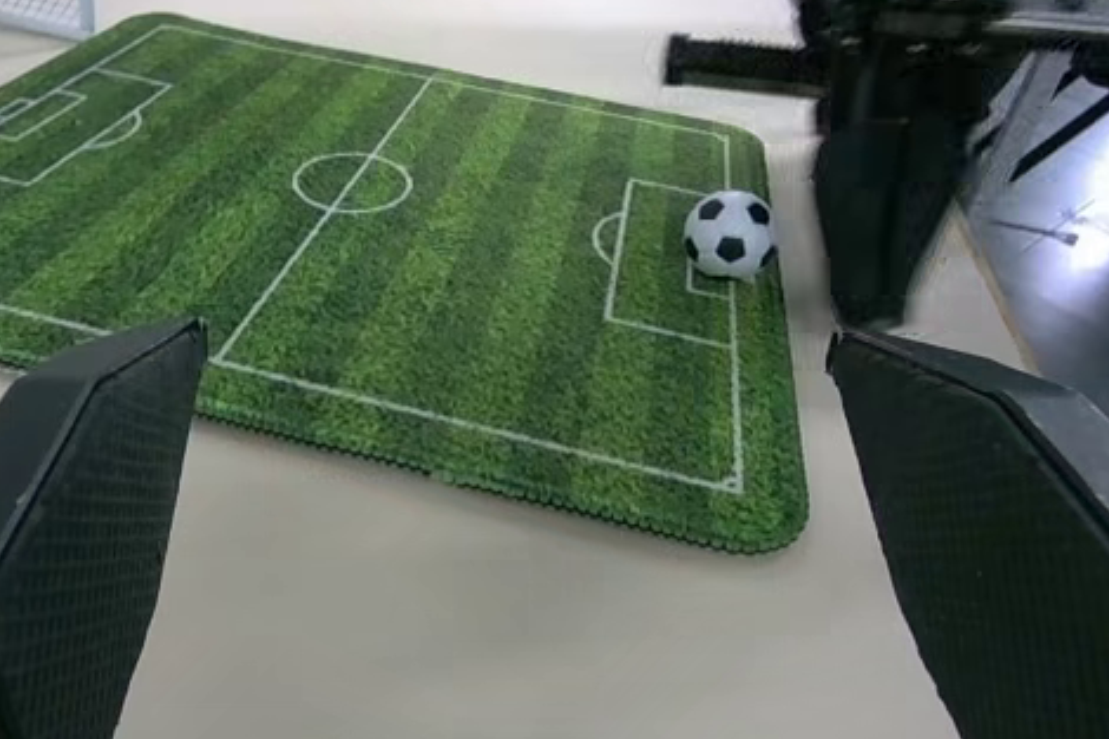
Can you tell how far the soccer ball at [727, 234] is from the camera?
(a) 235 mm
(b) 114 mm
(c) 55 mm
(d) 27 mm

a

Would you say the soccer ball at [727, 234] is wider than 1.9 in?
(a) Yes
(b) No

b

